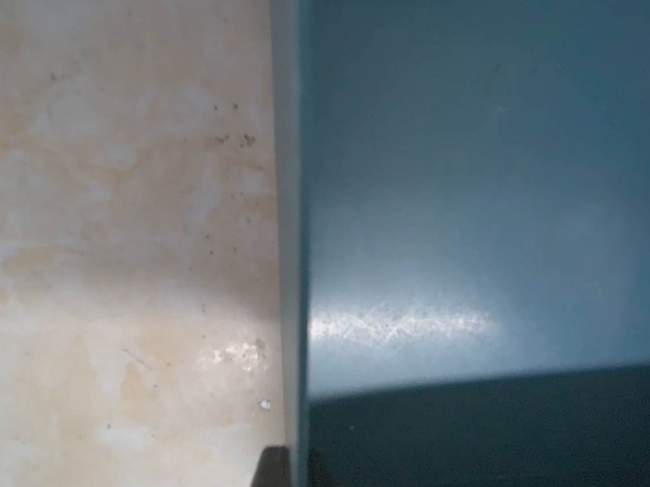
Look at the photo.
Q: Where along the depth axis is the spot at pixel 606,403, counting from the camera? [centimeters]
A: 15.5
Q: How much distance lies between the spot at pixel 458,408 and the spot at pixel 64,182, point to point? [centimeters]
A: 14.1
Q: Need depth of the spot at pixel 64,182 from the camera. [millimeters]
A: 88
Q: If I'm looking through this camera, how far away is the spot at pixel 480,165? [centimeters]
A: 11.2
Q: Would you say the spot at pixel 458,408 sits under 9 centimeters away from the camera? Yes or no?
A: no
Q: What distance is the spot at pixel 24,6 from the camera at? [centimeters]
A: 7.4
